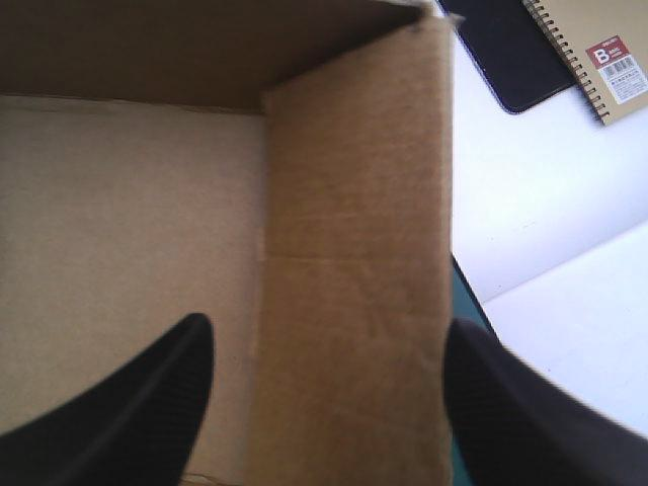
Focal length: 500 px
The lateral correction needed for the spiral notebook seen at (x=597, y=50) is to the right.
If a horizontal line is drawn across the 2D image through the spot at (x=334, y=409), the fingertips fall above it.
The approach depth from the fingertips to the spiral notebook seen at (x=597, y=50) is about 0.29 m.
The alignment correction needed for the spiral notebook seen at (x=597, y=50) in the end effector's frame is 0.20 m right and 0.06 m up.
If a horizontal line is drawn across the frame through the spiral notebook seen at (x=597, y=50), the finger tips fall below it.
